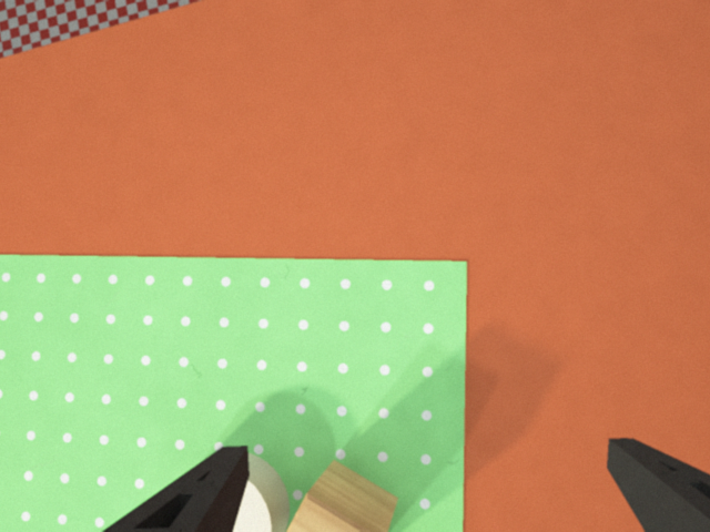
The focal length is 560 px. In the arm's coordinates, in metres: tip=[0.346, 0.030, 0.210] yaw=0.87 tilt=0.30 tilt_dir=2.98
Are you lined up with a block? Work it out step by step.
Block: at (344, 504)
Spot straight below the gripper: (447, 367)
Gap right in the image ~ -0.037 m
Gap up in the image ~ -0.046 m
Image right, in the arm's axes = (cos(yaw), sin(yaw)) = (cos(0.87), sin(0.87)) = (0.645, 0.764)
Image up, in the arm's axes = (-sin(yaw), cos(yaw)) = (-0.764, 0.645)
Move = gap right * image right + gap up * image up = -0.037 * (0.645, 0.764) + (-0.046) * (-0.764, 0.645) = (0.011, -0.058) m
Target = tip + move = (0.346, 0.030) + (0.011, -0.058) = (0.357, -0.028) m
Distance to move = sqrt(0.011**2 + (-0.058)**2) = 0.059 m
Lined up (within 0.02 m)? 0.059 >= 0.02, so no
